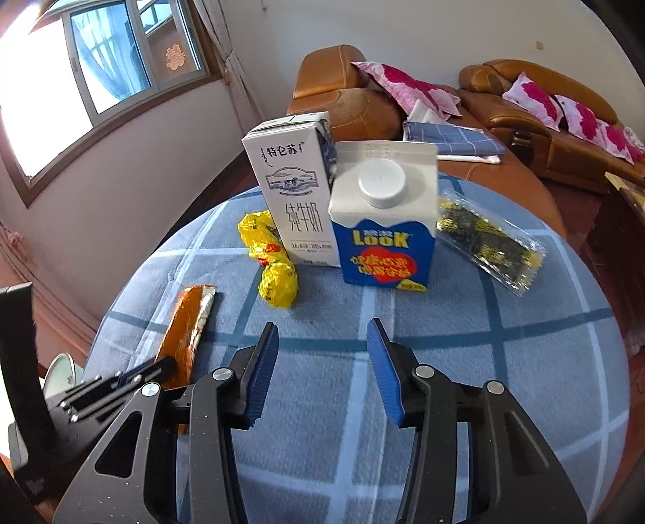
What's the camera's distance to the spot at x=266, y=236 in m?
0.227 m.
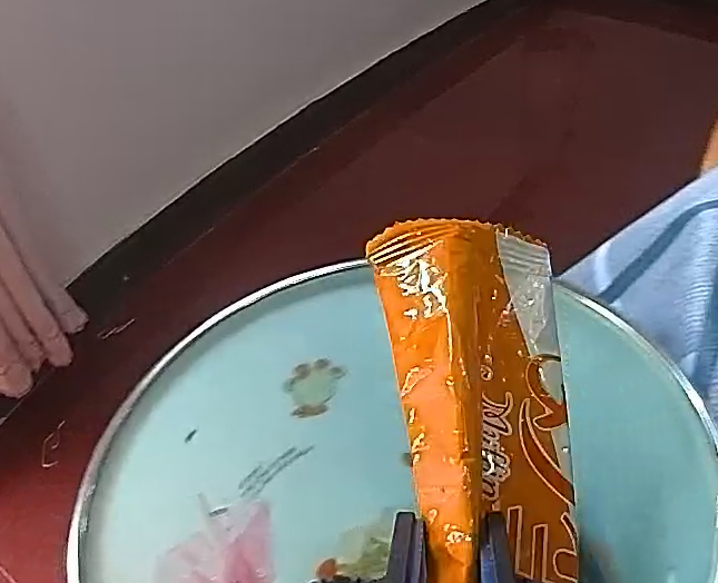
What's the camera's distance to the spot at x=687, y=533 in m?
0.189 m.
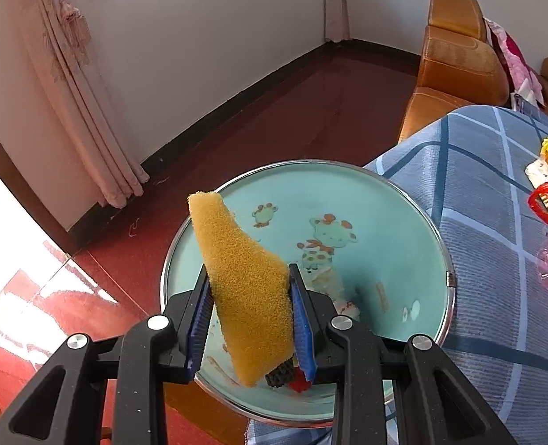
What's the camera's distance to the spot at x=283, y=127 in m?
1.390 m.
